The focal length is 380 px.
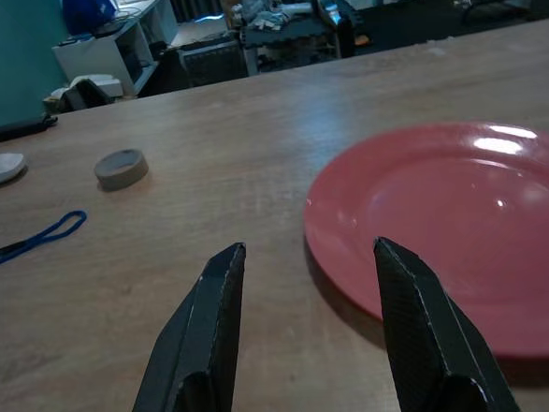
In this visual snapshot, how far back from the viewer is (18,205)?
1.260 feet

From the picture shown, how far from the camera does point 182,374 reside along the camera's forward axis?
67mm

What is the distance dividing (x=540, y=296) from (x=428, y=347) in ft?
0.542

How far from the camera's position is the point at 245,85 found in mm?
544

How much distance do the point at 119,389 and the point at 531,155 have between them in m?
0.308

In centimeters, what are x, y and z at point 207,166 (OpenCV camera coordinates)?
(-6.5, -3.8, 37.9)

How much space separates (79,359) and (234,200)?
0.156 metres

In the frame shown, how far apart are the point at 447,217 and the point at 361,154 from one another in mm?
89

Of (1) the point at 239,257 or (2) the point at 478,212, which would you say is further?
(2) the point at 478,212

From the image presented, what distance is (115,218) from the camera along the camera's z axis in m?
0.334

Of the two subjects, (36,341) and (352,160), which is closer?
(36,341)

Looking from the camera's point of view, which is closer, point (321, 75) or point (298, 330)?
point (298, 330)

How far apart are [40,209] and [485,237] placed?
375 mm

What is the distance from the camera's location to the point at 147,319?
0.238 meters

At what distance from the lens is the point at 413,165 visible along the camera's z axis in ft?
0.990

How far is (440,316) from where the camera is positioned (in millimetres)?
74

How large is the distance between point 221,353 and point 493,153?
28.9 centimetres

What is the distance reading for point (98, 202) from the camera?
36.0 centimetres

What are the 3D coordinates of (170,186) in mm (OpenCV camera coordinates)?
(-95, -17, 359)

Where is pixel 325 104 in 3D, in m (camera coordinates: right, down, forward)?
(0.059, -0.117, 0.448)

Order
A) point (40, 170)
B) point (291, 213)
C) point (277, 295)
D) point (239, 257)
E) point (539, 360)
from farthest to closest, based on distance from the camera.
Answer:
point (40, 170) → point (291, 213) → point (277, 295) → point (539, 360) → point (239, 257)

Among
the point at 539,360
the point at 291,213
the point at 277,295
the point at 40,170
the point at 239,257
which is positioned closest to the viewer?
the point at 239,257

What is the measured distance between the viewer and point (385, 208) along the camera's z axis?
10.71 inches
